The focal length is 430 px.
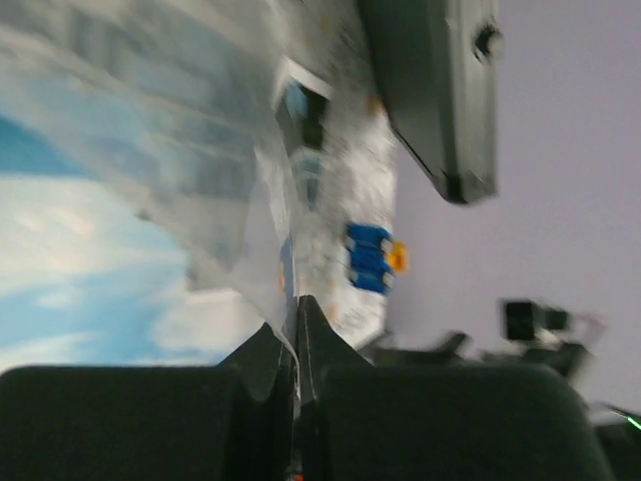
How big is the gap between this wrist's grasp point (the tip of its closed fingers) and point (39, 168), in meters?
0.169

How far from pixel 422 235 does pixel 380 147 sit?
212 mm

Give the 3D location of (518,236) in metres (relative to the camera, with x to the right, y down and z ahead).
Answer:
(0.316, -0.006, 0.700)

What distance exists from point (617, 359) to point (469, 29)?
575 mm

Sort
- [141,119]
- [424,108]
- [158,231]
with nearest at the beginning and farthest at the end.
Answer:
[141,119] → [158,231] → [424,108]

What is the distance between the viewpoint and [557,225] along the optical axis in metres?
0.672

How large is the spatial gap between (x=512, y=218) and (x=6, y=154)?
0.678 m

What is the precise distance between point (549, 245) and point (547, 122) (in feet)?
0.613

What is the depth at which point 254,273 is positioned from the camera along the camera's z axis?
1.303ft

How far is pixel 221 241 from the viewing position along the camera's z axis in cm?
35.2

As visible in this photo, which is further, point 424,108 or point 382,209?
point 382,209

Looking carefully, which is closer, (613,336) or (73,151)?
(73,151)

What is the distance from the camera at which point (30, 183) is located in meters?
0.218

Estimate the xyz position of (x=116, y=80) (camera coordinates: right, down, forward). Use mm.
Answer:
(-123, -96, 255)

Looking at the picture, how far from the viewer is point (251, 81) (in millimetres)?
363

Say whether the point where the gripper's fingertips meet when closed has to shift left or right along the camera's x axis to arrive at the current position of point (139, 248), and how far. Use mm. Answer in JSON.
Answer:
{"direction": "left", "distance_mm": 113}

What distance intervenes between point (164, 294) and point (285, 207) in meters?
0.164

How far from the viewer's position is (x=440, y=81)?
13.92 inches

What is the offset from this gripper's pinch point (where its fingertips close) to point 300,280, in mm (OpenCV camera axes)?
(-14, 23, 322)

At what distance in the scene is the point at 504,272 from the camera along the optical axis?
0.715 meters

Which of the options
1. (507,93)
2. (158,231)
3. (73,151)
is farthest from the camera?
(507,93)

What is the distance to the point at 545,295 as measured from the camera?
0.690 meters

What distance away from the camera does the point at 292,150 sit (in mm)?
427

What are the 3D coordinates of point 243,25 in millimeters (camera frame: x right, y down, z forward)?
(-63, -176, 351)

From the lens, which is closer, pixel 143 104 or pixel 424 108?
pixel 143 104

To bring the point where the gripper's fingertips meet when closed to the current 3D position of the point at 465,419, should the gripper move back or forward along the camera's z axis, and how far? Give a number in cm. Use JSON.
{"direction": "back", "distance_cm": 11.7}

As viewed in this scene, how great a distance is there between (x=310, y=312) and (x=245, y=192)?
10.50 inches
